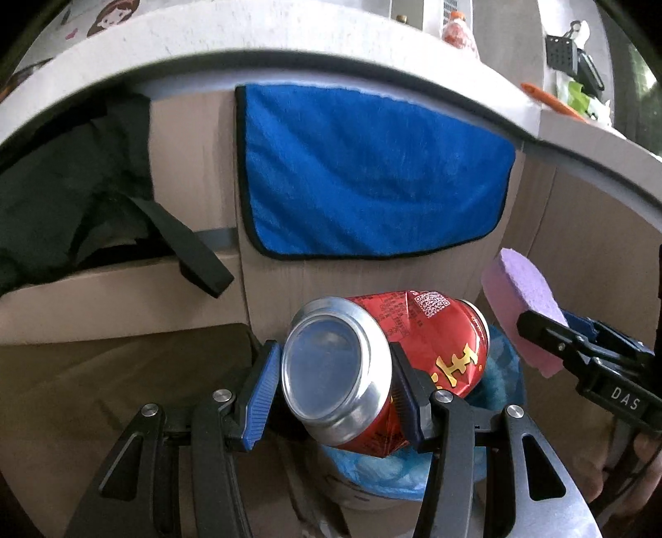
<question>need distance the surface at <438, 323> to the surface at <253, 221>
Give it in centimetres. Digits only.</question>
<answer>17.1</answer>
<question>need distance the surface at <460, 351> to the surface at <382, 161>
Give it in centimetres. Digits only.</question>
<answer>18.2</answer>
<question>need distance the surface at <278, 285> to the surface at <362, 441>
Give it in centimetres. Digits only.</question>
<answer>20.2</answer>
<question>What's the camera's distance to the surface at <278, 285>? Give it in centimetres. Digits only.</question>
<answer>27.2</answer>
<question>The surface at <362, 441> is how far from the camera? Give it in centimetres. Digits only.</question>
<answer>9.3</answer>
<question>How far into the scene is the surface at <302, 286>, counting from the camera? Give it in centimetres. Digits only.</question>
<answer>28.2</answer>
